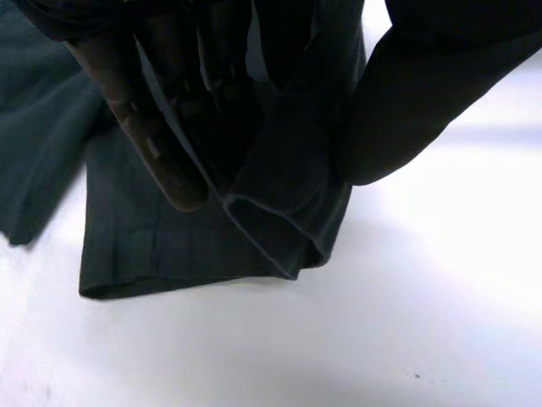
sensor-to-point (165, 297) distance = 27.6 cm
sensor-to-point (274, 277) distance = 26.2 cm
measured distance point (165, 297) to point (274, 277) = 9.4 cm
